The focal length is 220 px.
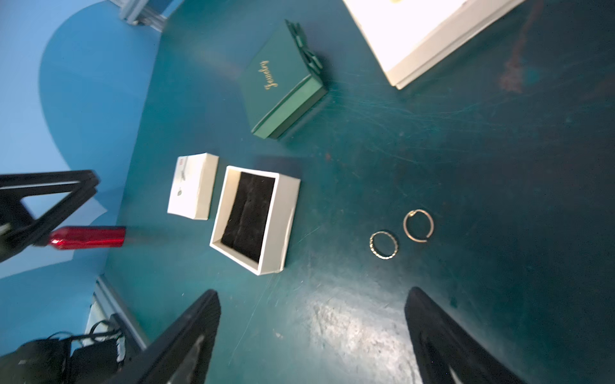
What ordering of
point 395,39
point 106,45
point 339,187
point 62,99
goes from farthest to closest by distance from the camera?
point 106,45
point 62,99
point 339,187
point 395,39

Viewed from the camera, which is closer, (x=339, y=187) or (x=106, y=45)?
(x=339, y=187)

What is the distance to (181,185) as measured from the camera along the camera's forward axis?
0.332 m

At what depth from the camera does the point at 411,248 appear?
0.149 metres

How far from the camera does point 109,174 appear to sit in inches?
22.86

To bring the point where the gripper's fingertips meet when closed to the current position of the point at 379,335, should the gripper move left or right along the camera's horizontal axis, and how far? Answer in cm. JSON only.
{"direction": "right", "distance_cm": 4.6}

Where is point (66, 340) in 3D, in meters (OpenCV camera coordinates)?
(-0.387, 0.235, 0.348)

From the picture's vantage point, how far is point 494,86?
13.8cm

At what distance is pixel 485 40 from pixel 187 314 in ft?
0.740

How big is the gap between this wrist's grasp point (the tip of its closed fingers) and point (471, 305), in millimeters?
98

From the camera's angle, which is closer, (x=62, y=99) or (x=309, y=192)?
(x=309, y=192)

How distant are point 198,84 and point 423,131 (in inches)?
16.46

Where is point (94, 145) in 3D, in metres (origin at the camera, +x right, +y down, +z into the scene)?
(-0.550, -0.096, 0.556)

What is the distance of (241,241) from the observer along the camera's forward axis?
226mm

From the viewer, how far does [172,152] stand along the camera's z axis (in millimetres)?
432

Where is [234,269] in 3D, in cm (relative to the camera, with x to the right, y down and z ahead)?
(-8.6, 9.4, 25.8)

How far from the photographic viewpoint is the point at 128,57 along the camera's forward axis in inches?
23.70

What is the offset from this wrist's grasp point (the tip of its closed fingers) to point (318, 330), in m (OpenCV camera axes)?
(0.005, 0.062, 0.085)

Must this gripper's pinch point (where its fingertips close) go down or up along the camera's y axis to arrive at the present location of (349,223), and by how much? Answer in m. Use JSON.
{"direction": "up", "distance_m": 0.021}

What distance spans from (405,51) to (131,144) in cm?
73.1

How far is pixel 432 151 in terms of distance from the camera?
0.152 metres

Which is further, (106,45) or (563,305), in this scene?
(106,45)

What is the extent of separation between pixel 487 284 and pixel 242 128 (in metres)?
0.290

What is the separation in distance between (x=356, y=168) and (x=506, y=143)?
0.096 metres

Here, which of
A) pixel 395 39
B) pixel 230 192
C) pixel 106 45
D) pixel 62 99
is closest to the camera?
pixel 395 39

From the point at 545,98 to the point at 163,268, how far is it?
48.5 centimetres

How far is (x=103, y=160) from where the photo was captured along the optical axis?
1.873 ft
